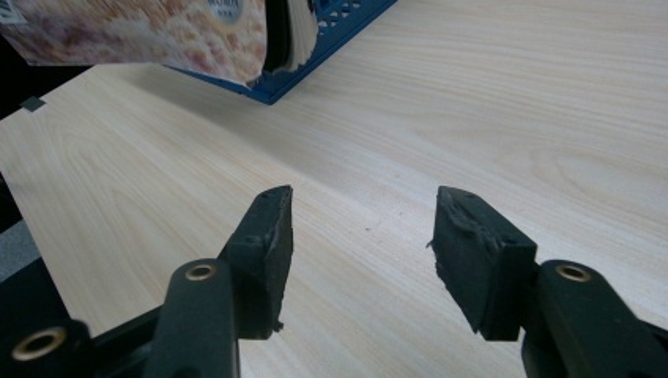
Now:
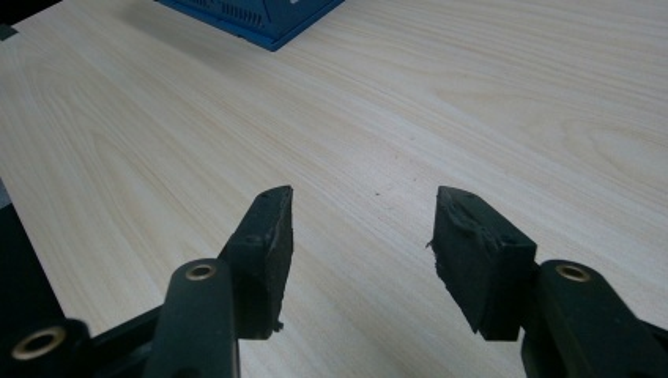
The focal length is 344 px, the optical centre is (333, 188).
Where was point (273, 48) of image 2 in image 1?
[270, 101]
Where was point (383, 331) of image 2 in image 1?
[377, 355]
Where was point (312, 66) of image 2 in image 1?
[305, 116]
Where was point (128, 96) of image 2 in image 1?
[143, 154]
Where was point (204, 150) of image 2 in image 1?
[211, 199]
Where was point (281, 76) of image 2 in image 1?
[278, 127]
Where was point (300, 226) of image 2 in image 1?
[299, 263]
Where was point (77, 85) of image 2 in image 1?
[98, 147]
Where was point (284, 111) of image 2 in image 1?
[281, 158]
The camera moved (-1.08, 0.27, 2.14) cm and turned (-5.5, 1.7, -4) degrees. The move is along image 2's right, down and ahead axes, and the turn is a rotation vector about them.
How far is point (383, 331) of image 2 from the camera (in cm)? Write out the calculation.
Same point in image 1: (377, 355)
Lens distortion: small
With the camera's turn undone = (377, 355) rotated by (5.5, -1.7, 4) degrees = (355, 318)
Disparity in x = 355 - 383 = -28 px
Pixels from centre = 355 - 333 = 22 px
Depth = (focal length × move right - pixels from centre × move ahead) / disparity = (344 × (-1.08) - 22 × 2.14) / (-28) = (-371.52 - 47.08) / (-28) = -418.6 / (-28) = 15.0 cm
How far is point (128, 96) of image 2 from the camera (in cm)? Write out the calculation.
Same point in image 1: (143, 154)
Lens distortion: small
With the camera's turn undone = (143, 154) rotated by (5.5, -1.7, 4) degrees = (130, 105)
Disparity in y = 105 - 96 = 9 px, too small to triangulate
Estimated depth ≈ 28.3 cm
